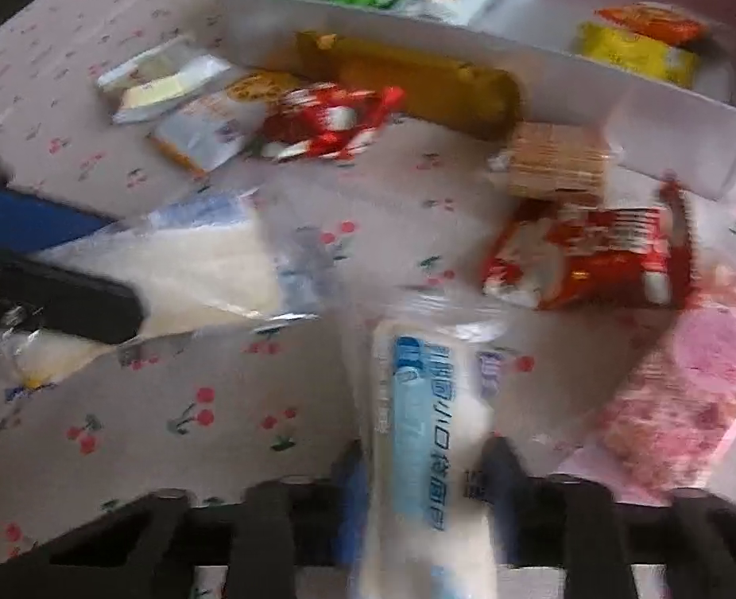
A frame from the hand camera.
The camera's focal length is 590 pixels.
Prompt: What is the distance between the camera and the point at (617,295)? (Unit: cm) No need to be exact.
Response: 17 cm

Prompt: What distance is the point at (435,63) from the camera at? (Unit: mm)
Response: 220 mm

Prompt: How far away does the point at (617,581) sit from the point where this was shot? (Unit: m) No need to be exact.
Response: 0.06 m

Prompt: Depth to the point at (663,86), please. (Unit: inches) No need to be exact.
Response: 7 in

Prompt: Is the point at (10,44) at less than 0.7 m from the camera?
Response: yep

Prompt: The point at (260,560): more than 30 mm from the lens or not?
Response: yep

